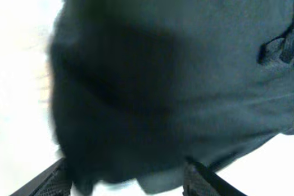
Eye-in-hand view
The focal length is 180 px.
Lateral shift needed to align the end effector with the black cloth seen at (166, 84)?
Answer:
right by 5cm
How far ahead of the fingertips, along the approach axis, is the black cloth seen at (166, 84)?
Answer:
13cm
